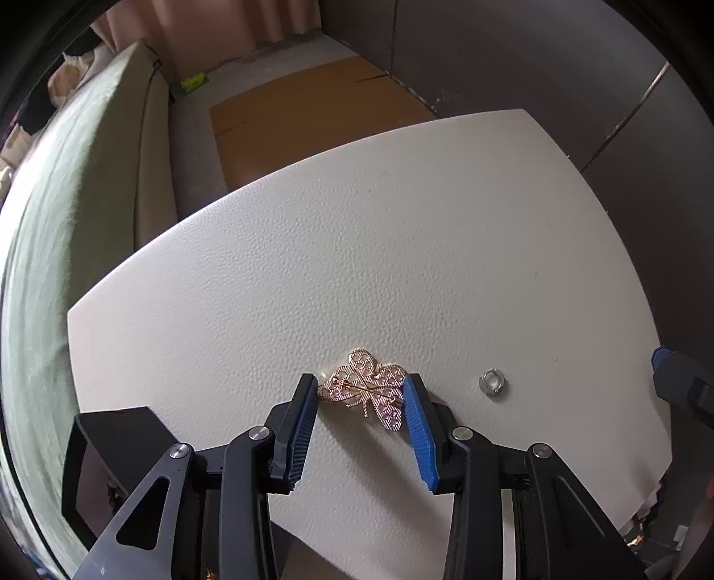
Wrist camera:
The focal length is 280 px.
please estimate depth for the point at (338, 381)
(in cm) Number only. 12.2
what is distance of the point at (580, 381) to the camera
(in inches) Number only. 4.7
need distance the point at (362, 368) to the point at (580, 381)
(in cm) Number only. 13.0
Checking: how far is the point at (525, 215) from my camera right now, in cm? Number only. 13.9
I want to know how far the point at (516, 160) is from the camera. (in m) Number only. 0.147
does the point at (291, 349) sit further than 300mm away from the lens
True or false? False
